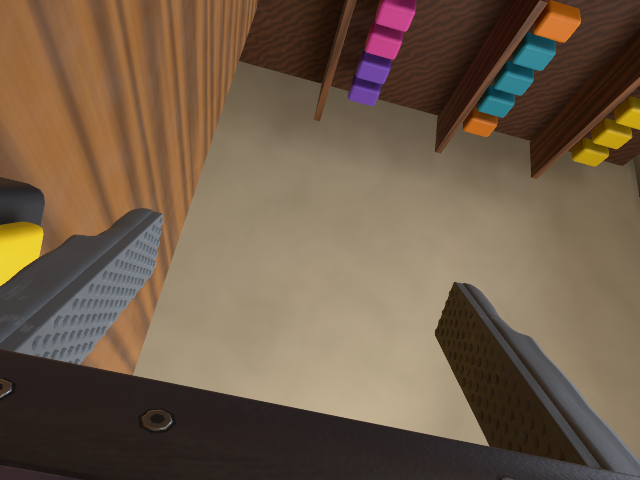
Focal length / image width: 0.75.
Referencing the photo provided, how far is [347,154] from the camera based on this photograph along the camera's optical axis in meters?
2.612

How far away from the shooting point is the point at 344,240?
2.387m

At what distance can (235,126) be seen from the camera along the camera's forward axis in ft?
8.360

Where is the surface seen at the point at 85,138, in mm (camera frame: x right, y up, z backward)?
(-177, 76, -367)

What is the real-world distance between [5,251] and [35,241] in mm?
22

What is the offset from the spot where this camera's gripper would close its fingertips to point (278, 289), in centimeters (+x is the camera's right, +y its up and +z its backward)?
(-18.3, -21.1, -202.8)

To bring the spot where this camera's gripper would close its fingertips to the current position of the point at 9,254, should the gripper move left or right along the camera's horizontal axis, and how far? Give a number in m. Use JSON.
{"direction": "left", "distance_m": 0.113}

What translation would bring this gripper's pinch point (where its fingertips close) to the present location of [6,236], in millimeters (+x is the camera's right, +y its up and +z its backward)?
(-112, 15, 2)

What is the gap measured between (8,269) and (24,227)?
0.76 inches

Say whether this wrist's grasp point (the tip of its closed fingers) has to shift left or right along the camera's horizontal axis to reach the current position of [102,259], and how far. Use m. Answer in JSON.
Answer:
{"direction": "left", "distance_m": 0.052}

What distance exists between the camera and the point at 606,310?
2510mm

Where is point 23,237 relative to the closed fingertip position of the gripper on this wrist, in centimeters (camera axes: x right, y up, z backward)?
(-11.3, 1.5, -0.9)

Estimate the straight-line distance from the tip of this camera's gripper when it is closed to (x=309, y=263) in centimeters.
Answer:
211.6

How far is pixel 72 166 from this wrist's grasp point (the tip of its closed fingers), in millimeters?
254

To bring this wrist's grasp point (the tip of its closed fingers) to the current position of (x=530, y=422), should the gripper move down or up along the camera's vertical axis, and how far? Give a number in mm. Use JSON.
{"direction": "down", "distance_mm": 30}

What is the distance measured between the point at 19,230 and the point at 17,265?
0.014 meters

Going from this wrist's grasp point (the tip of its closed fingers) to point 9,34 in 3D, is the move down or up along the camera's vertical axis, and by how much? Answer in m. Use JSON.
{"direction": "up", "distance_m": 0.118}

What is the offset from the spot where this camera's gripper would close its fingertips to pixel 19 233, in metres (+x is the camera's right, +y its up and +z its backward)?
(-0.113, 0.016, -0.007)

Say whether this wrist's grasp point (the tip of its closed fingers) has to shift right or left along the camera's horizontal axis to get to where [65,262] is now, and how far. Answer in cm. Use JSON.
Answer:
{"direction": "left", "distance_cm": 5.7}

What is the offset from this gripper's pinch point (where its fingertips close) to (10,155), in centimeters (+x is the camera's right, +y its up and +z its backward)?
(-16.8, 6.1, -8.9)
